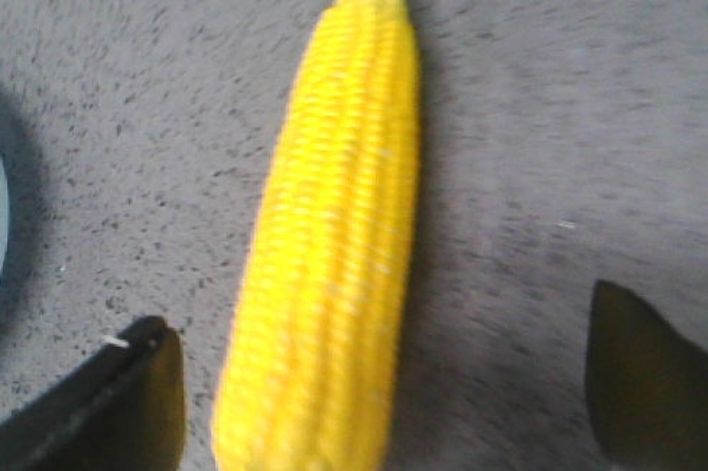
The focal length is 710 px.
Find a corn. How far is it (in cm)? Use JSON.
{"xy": [304, 400], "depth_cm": 18.4}
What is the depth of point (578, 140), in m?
0.256
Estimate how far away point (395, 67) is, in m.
0.234
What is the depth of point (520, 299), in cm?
23.6
